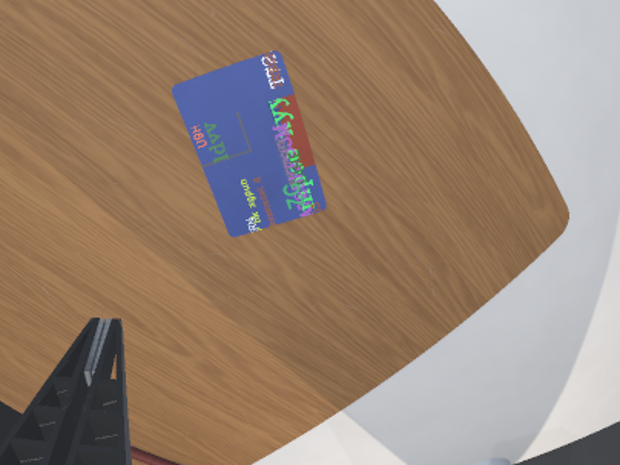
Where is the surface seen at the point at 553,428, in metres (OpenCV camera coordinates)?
(0.272, 0.196, 0.403)

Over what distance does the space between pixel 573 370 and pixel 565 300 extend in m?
0.10

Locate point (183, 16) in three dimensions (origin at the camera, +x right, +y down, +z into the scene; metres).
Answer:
(-0.052, -0.098, 0.179)

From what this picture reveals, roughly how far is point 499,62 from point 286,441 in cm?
30.3

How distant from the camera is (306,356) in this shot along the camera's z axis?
0.29 m

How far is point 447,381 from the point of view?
0.33 meters

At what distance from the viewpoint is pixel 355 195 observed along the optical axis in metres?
0.24

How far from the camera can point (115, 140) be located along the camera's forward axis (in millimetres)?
200

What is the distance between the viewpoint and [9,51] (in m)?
0.17

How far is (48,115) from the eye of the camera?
18.7cm

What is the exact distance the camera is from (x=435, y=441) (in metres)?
0.37

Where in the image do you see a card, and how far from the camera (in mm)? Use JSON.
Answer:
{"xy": [252, 143], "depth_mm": 213}

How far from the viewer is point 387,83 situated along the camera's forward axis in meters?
0.21

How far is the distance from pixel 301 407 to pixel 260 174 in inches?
7.16
